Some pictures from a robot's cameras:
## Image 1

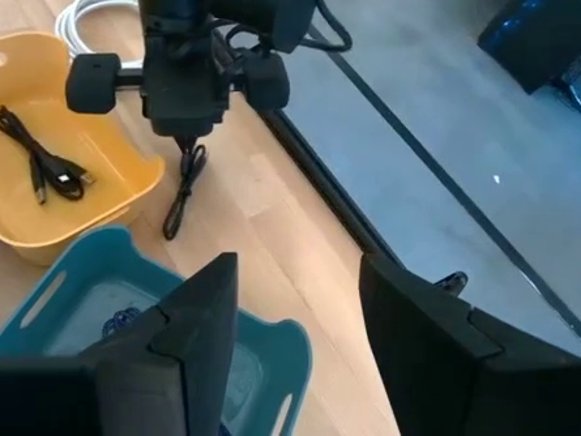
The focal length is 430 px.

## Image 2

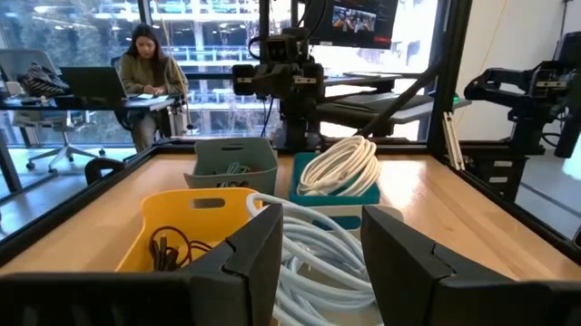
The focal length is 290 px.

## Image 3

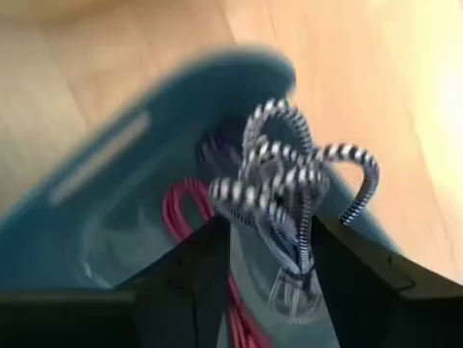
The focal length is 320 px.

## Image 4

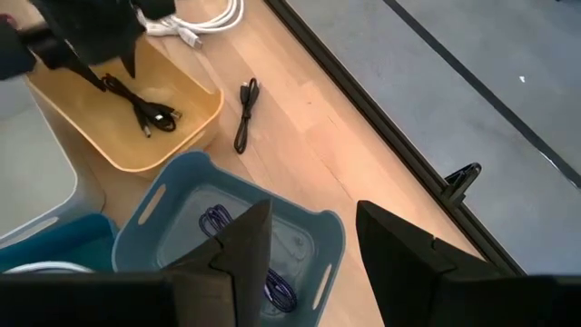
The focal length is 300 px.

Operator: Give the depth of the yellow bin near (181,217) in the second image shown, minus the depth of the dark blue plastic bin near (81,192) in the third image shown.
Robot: 0.207 m
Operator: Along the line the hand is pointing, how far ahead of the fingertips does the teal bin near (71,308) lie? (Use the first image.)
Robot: 0.203 m
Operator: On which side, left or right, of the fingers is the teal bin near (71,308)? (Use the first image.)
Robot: Left
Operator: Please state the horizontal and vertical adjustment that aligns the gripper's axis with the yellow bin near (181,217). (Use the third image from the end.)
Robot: 0.155 m left and 0.137 m down
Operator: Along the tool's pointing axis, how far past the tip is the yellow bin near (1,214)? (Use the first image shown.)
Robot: 0.260 m
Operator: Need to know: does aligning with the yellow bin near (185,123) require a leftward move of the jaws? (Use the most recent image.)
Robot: Yes
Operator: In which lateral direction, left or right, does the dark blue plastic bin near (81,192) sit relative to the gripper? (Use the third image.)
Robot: Left
